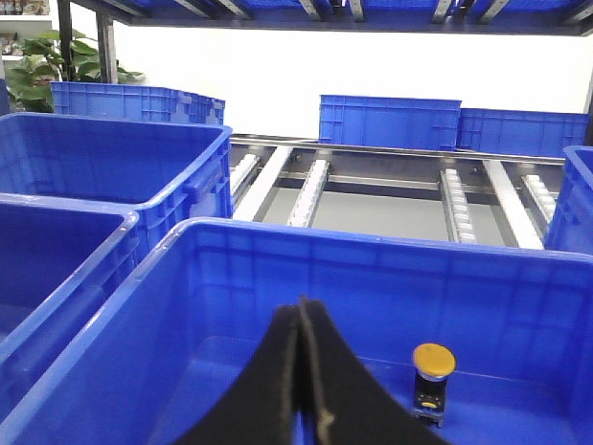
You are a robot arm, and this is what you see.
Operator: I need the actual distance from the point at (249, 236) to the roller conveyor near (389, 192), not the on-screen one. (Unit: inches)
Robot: 27.4 inches
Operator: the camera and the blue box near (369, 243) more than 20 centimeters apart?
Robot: yes
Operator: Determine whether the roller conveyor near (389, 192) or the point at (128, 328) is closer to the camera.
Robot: the point at (128, 328)
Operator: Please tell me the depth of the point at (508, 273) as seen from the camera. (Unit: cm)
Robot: 46.5 centimeters
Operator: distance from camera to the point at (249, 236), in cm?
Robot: 50.1 centimeters
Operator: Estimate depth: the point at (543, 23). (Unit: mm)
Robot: 1799 millimeters
